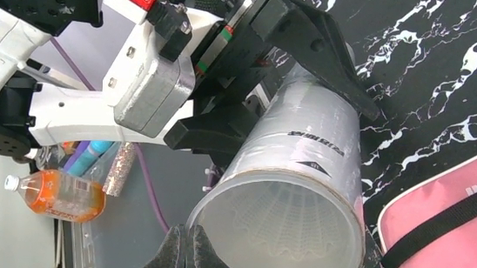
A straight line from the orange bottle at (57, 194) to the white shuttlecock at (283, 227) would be 26.2 in long.
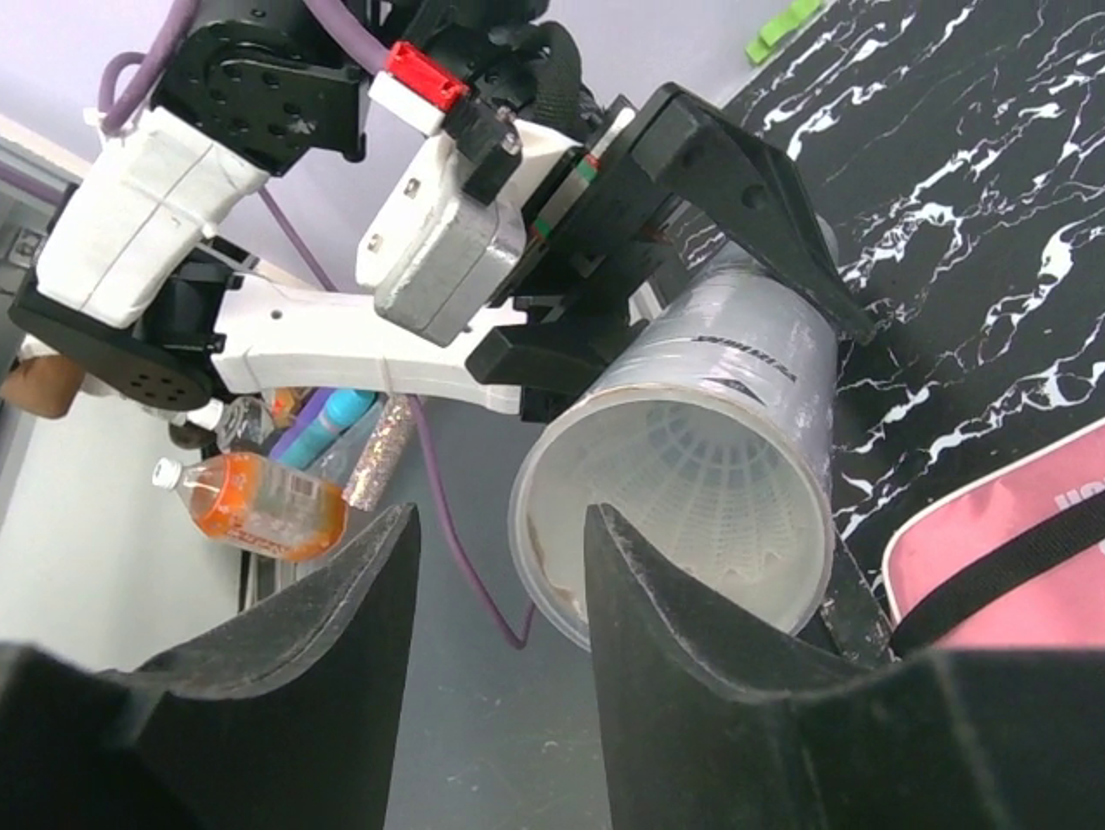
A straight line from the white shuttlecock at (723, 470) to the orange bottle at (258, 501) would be 26.4 in long.
